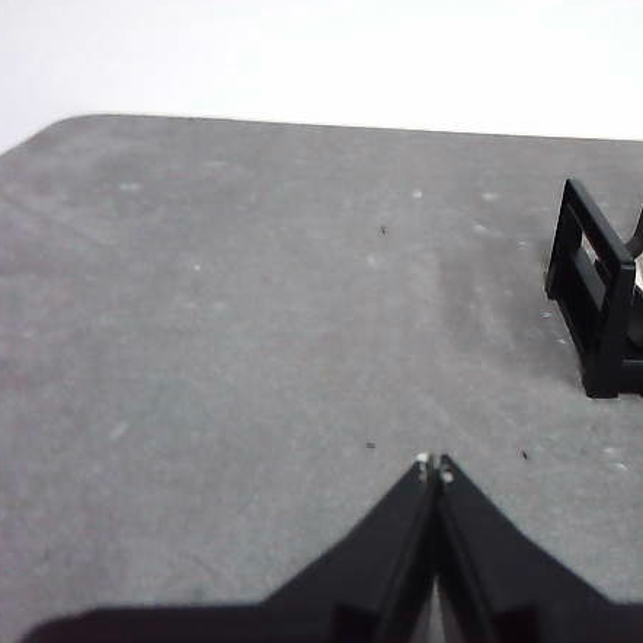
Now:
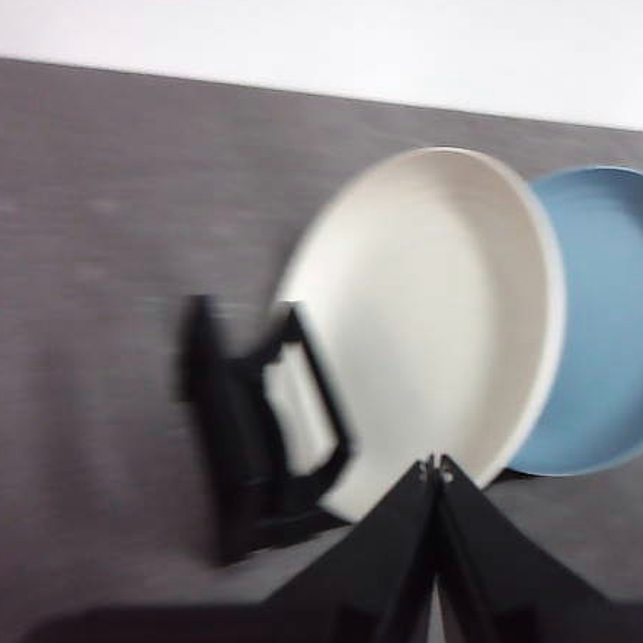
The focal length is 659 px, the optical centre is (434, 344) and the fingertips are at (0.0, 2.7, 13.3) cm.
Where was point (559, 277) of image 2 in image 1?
out of view
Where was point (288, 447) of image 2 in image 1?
out of view
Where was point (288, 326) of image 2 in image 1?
out of view
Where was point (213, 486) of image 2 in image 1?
[581, 345]
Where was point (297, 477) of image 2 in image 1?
out of view
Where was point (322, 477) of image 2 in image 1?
out of view
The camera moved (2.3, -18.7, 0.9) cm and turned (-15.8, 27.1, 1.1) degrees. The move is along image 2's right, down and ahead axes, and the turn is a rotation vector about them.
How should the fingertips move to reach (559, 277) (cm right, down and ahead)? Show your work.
Match in image 1: out of view, so can't triangulate
Estimated depth ≈ 31.6 cm
Right of the camera = (x - centre x) * depth / focal length = (559 - 434) * 31.6 / 659 = 6.0 cm
Down from the camera = (y - centre y) * depth / focal length = (277 - 344) * 31.6 / 659 = -3.2 cm
Offset = (right, down, depth) - fingertips = (6.0, -3.2, 31.6) - (0.0, 2.7, 13.3) = (6.0, -5.9, 18.3) cm
Between the fingers? no
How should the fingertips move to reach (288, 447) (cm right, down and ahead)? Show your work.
Match in image 1: out of view, so can't triangulate
Estimated depth ≈ 38.5 cm
Right of the camera = (x - centre x) * depth / focal length = (288 - 434) * 38.5 / 659 = -8.5 cm
Down from the camera = (y - centre y) * depth / focal length = (447 - 344) * 38.5 / 659 = 6.0 cm
Offset = (right, down, depth) - fingertips = (-8.5, 6.0, 38.5) - (0.0, 2.7, 13.3) = (-8.5, 3.3, 25.2) cm
Between the fingers? no
